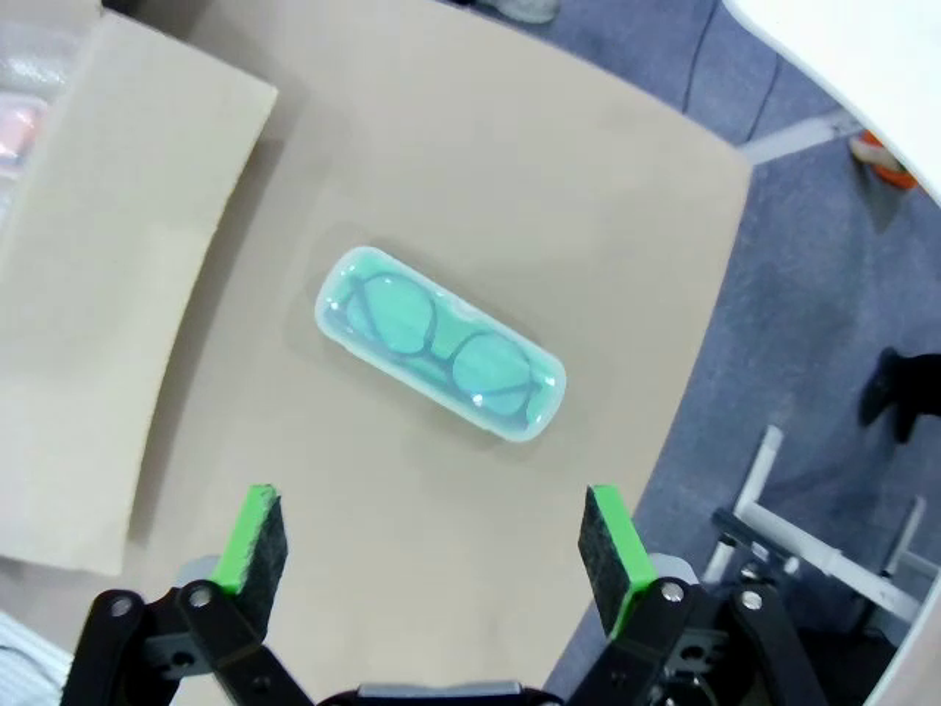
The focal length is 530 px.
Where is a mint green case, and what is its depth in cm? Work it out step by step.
Location: (400, 322)
Edges: (326, 277), (553, 414)
Size in the image = sqrt((553 - 326)^2 + (414 - 277)^2) = 265 px
Real size ≈ 16.1 cm
Depth = focal length * real size / size in the image = 530 * 16.1 / 265 = 32.2 cm
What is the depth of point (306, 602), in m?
0.343
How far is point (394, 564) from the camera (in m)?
0.350
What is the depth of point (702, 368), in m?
1.291
